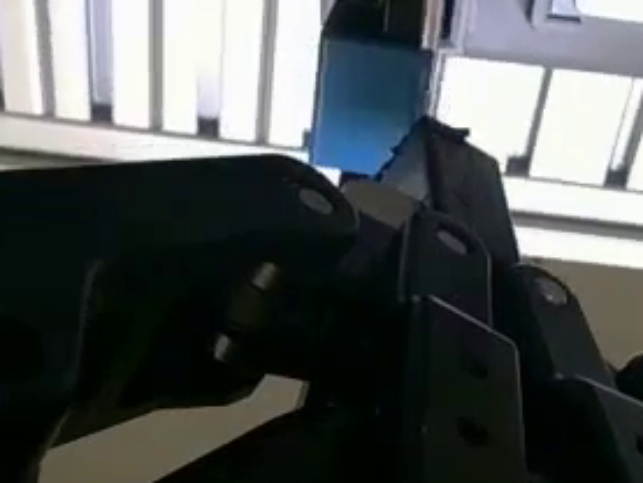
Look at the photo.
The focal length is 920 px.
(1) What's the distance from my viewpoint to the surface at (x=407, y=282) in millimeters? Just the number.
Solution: 108
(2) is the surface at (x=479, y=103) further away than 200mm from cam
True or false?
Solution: true
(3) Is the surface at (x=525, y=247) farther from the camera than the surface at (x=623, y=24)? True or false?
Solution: true
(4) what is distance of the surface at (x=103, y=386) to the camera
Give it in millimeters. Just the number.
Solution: 98
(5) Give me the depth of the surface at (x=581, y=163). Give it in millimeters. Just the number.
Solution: 344
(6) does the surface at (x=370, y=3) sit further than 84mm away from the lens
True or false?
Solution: true
